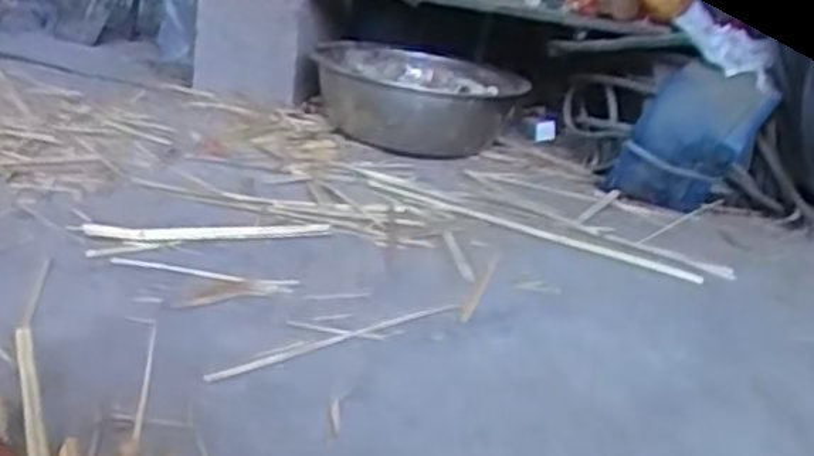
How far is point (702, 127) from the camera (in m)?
1.198
